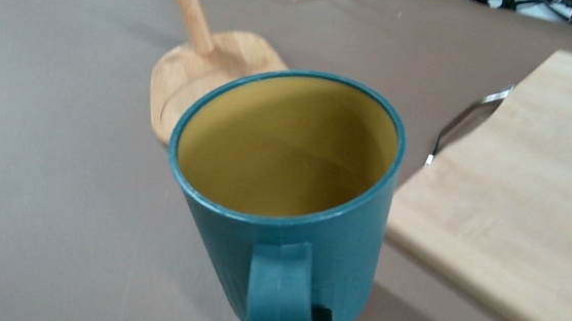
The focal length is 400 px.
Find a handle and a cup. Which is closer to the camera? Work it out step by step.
Handle: at (280, 270), depth ≈ 10.7 cm
Cup: at (287, 157), depth ≈ 17.8 cm
Compare the depths: 10.7 < 17.8
Closer: handle
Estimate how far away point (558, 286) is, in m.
0.20
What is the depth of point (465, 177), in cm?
25.8
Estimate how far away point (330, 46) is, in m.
0.43
